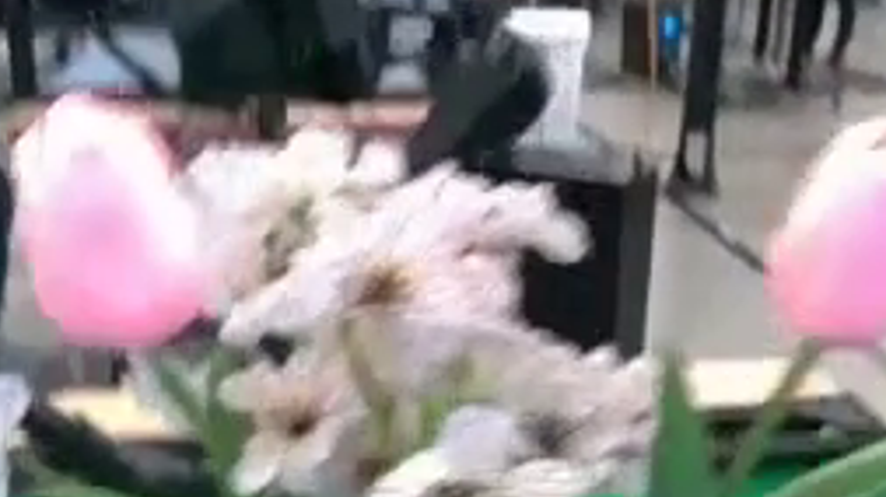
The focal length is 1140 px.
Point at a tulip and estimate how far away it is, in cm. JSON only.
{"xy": [106, 215], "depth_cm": 20.7}
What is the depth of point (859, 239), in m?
0.217
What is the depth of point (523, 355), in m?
0.241
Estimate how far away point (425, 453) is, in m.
0.228
